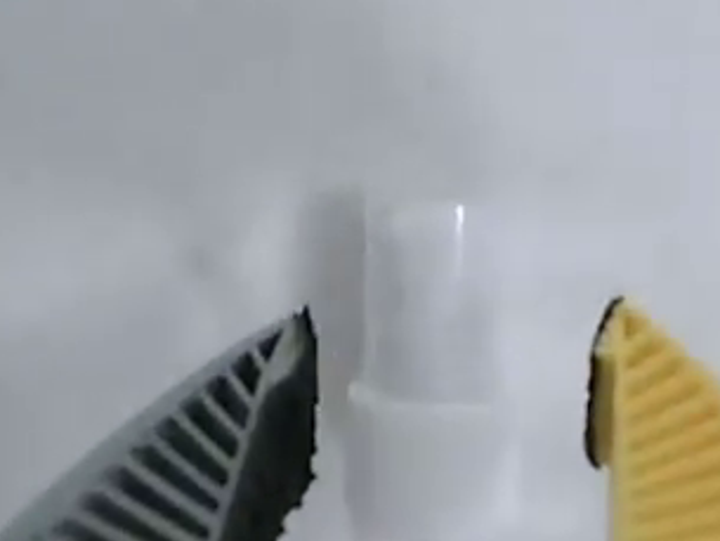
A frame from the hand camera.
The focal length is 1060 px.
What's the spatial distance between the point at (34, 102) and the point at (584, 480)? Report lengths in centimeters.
About 10 cm, straight-line.

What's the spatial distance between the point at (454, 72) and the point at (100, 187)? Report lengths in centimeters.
About 5 cm, straight-line.

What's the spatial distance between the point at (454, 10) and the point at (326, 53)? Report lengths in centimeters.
About 2 cm, straight-line.

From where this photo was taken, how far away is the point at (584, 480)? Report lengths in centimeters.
About 16 cm.

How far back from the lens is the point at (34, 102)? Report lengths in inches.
It's about 6 in away.

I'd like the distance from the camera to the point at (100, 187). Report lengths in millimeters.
About 155 mm from the camera.

